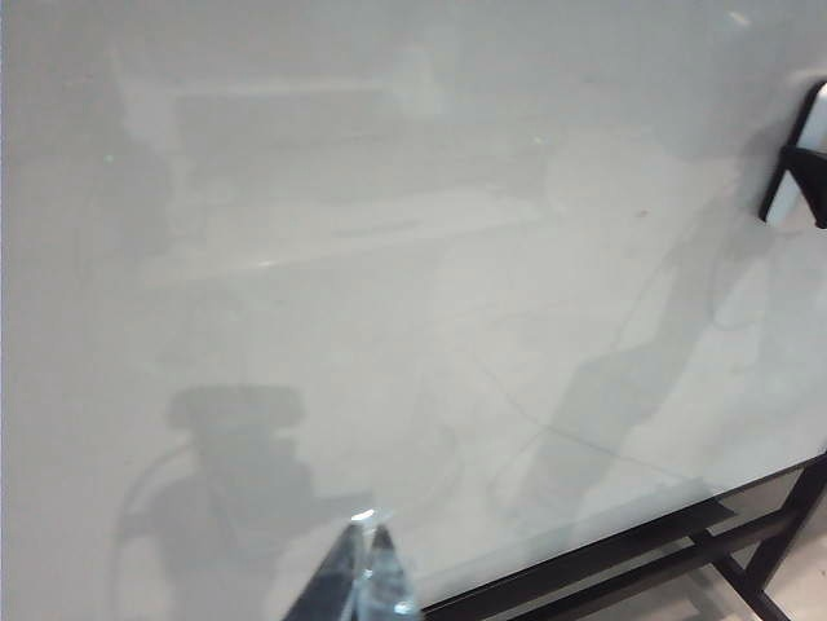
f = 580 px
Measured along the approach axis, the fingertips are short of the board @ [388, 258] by 31.2 cm.
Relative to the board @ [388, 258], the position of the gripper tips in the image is lower.
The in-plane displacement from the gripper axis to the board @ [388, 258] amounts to 1.9 cm to the left and 8.6 cm down.
